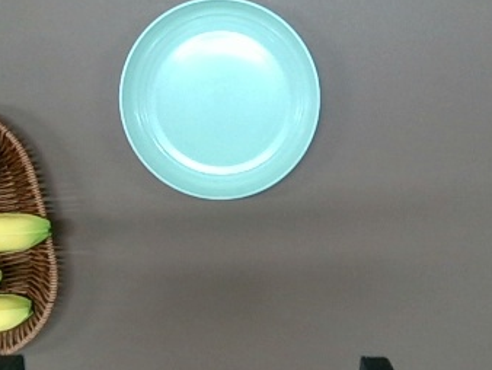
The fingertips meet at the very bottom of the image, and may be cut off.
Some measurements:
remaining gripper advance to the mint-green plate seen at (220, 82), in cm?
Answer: approximately 41.3 cm
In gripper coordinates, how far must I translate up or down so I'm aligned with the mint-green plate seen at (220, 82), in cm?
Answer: up 9.9 cm
